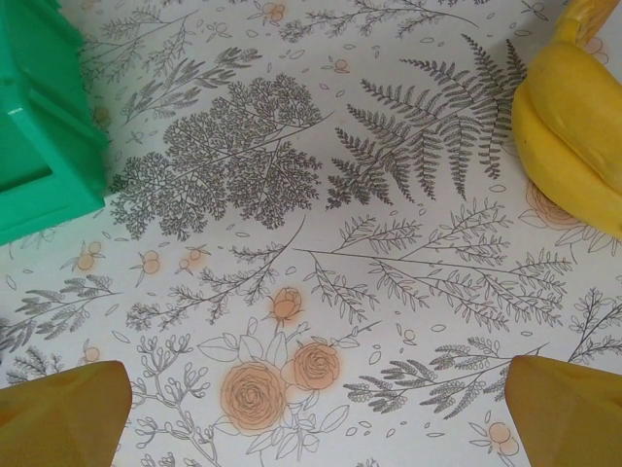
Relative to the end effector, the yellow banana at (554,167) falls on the right.
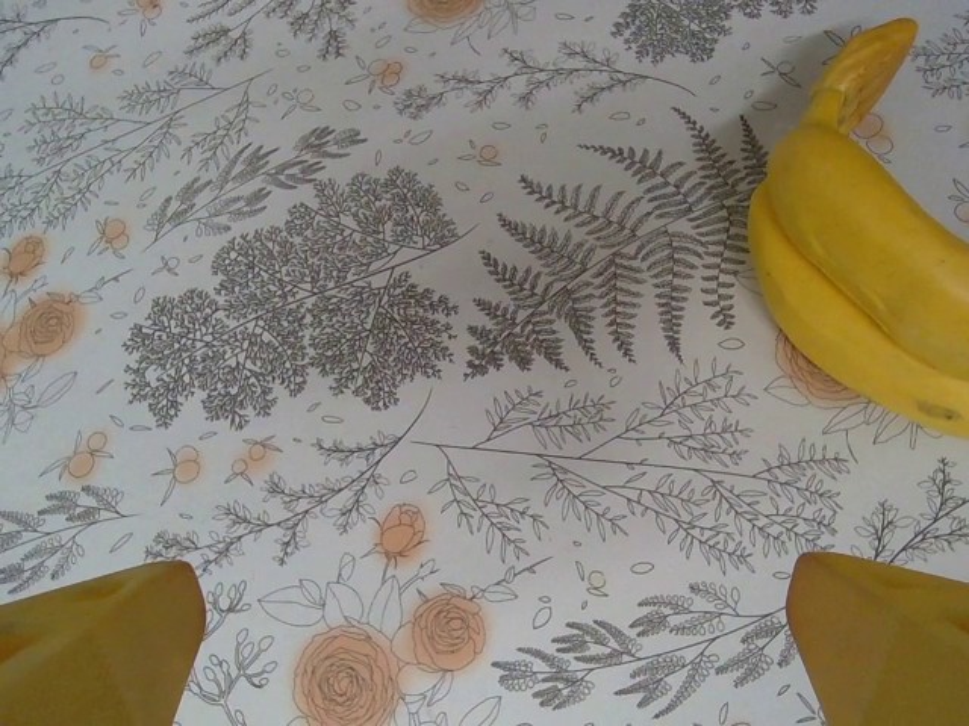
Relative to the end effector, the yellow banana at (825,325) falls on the right.
